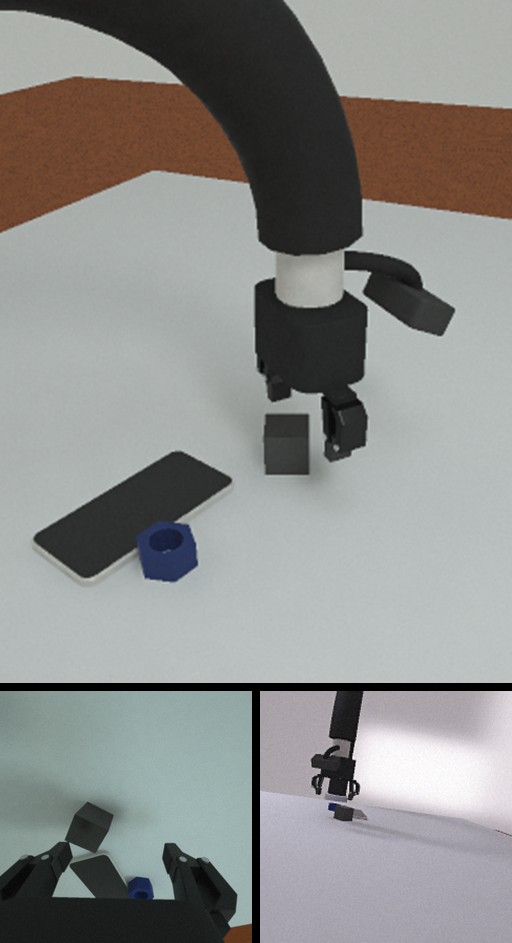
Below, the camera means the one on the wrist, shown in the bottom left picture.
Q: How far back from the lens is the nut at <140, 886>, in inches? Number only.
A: 7.4
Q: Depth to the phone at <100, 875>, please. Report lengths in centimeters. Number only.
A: 19.5
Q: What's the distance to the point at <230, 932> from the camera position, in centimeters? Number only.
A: 161.9
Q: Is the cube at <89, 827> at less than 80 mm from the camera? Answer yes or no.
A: no
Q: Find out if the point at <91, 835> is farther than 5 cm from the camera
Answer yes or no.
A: yes
